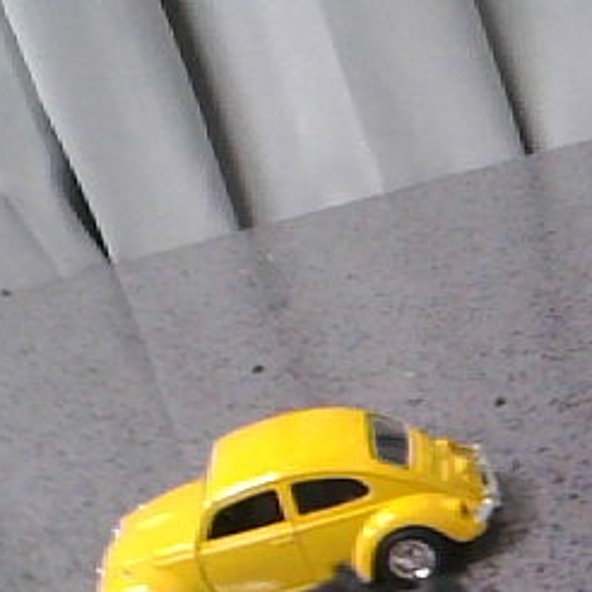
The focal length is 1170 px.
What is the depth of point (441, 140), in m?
0.62
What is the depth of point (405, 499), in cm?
29.5
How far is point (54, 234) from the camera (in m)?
0.66
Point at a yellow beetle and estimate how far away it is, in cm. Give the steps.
Pixel: (304, 496)
Endpoints: (102, 569), (484, 458)
Size in the image = √((484 − 102)² + (569 − 458)²) = 398 px
Physical size ≈ 10.5 cm
Distance = focal length × physical size ÷ size in the image = 1170 × 10.5 ÷ 398 = 30.9 cm
